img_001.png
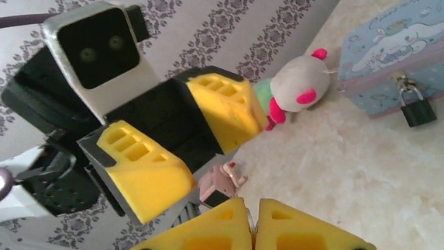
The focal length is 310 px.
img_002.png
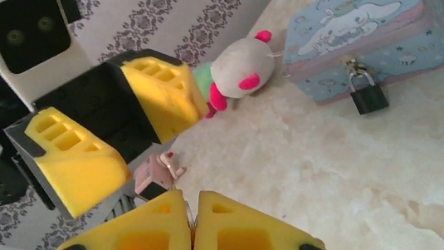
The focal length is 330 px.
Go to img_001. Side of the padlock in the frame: right.
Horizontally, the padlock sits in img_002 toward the right.
